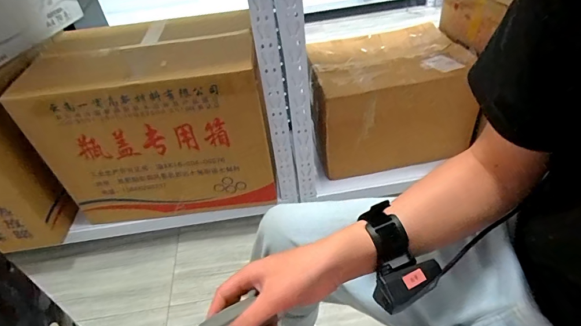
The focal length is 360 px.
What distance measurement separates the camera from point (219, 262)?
3.806 feet

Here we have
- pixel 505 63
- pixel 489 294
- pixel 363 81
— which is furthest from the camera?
pixel 363 81

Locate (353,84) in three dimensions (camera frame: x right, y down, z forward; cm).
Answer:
(18.0, -22.3, 102.0)

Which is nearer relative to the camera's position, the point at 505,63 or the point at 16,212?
the point at 505,63

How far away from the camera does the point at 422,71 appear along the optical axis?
1.012 m

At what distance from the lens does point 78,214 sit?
1.133 m

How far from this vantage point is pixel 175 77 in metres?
0.829

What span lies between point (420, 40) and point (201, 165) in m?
0.823

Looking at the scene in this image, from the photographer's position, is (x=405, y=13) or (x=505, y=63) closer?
(x=505, y=63)

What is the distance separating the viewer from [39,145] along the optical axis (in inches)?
37.79

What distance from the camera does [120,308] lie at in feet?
3.582

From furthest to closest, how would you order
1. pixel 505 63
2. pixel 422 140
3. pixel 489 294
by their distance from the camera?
pixel 422 140 > pixel 489 294 > pixel 505 63

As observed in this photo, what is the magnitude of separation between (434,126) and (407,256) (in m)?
0.829

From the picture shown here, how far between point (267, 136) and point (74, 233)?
0.731m

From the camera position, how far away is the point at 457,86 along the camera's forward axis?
1.028m

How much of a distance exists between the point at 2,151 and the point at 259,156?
669 millimetres

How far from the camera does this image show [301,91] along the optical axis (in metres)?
0.860

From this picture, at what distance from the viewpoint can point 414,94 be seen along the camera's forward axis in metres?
1.019

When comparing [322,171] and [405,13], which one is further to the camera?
[405,13]

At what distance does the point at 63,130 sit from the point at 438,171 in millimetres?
922

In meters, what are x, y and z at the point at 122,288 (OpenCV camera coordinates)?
(-0.535, 0.400, 1.149)

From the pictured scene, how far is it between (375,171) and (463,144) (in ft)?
0.957

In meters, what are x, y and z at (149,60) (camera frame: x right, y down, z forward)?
(-0.372, -0.272, 0.949)
